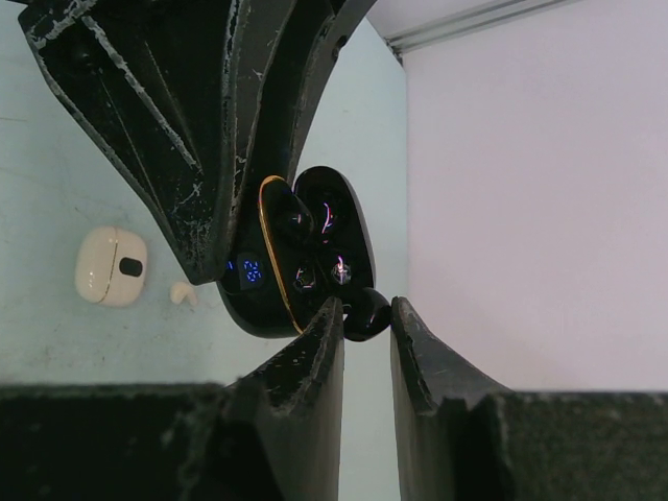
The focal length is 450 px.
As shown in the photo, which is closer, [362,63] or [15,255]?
[15,255]

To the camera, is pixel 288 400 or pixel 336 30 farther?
pixel 336 30

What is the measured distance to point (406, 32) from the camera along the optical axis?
90.3 cm

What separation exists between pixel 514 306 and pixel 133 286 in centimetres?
58.5

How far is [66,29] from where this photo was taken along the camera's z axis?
12.1 cm

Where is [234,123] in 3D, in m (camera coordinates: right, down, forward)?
(-0.026, -0.034, 0.121)

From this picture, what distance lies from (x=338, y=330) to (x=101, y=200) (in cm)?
28.3

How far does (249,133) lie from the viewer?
0.13 meters

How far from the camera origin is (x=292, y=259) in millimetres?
144

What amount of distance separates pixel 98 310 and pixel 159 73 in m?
0.25

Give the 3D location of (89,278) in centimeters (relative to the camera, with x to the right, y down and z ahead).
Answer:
(-15.8, 1.8, 30.2)

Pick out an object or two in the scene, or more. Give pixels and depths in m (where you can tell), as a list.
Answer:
- tiny whitish bud (183, 293)
- black earbud (366, 314): 0.142 m

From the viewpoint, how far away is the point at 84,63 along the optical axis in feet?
0.43

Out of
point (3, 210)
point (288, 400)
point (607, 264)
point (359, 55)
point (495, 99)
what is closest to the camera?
point (288, 400)

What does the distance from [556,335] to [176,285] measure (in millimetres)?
564

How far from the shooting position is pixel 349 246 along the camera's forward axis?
0.16 m

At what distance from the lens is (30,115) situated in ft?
0.98

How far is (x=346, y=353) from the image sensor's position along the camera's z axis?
2.000ft
